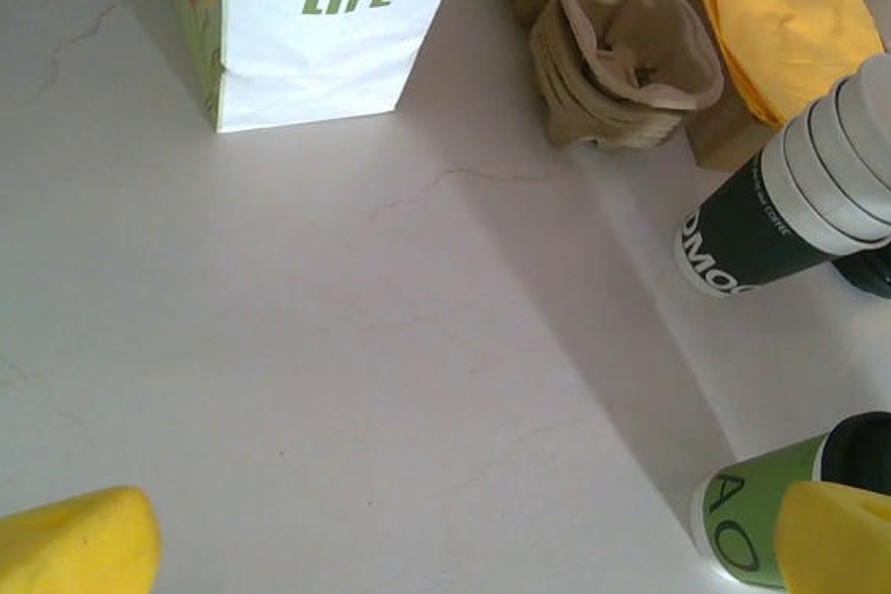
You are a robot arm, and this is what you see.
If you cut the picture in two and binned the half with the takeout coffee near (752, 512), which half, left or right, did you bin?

Right.

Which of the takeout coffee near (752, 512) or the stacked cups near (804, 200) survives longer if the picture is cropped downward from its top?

The takeout coffee.

